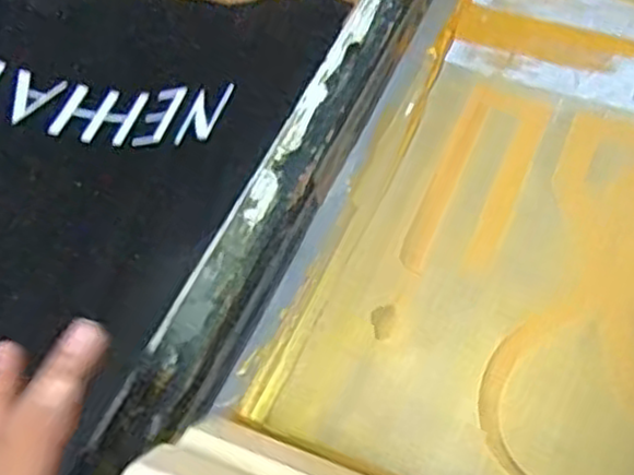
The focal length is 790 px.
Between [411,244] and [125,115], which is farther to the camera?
[125,115]

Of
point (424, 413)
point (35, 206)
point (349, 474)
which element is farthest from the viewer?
point (35, 206)

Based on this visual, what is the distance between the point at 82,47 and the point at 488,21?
0.400 meters

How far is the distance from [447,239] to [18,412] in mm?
257

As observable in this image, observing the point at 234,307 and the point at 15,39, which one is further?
the point at 15,39

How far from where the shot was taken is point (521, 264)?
46.3cm

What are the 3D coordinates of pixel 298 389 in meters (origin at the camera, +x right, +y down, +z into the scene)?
(-0.009, 0.083, 0.433)

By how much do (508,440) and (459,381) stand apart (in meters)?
0.041

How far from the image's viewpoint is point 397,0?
53.2 centimetres

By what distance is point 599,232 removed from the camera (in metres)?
0.467

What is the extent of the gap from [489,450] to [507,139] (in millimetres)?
206

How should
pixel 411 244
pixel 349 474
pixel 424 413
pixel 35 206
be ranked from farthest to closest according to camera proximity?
pixel 35 206, pixel 411 244, pixel 424 413, pixel 349 474

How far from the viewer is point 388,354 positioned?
442mm

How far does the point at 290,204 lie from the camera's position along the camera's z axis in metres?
0.454

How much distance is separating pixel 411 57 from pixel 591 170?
150 mm

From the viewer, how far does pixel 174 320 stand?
41.8 cm

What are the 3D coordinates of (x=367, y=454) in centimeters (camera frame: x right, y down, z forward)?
(2.7, 11.3, 41.1)

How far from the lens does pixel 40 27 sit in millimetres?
768

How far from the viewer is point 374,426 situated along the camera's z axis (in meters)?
0.421

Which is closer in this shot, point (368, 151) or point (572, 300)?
point (572, 300)

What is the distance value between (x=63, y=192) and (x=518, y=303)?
17.69 inches

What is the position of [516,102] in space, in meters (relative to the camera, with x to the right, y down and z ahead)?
(0.136, -0.092, 0.526)

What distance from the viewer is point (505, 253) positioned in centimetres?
46.9
